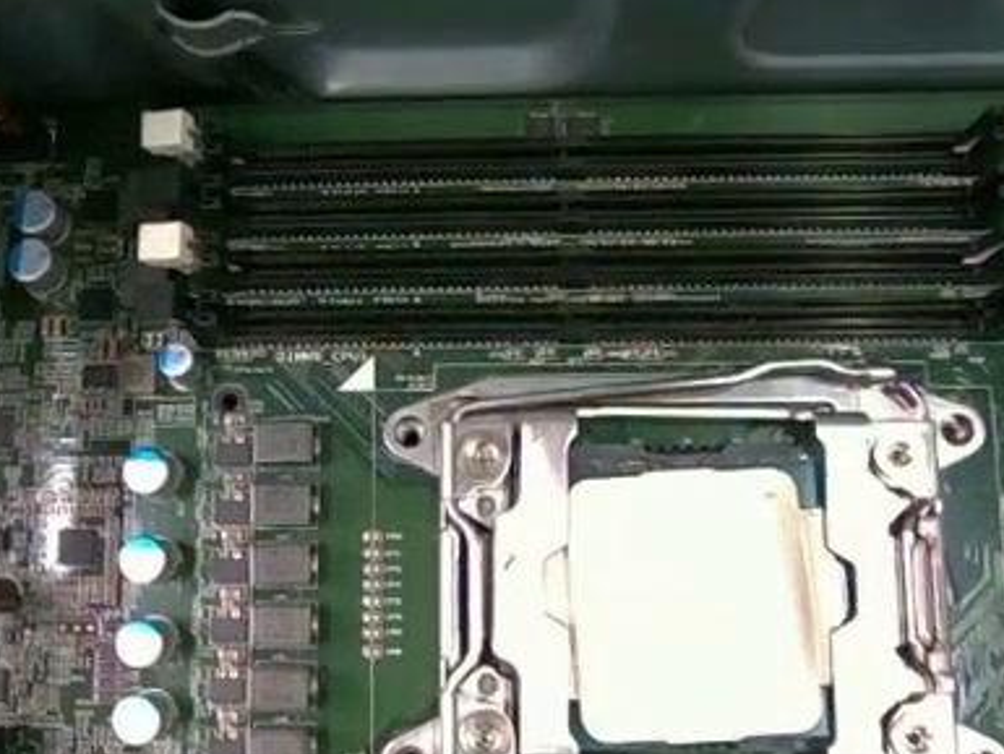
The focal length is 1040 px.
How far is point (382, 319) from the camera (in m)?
0.182
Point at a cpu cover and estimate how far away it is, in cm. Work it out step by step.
Position in the image: (470, 593)
Endpoints: (438, 623), (946, 594)
Span in pixels = √((946 - 438)² + (623 - 594)²) = 509 px
Actual span ≈ 8.3 cm
Depth = focal length × actual span / span in pixels = 1040 × 8.3 / 509 = 17.0 cm
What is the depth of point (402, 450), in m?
0.180
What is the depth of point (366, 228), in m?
0.184
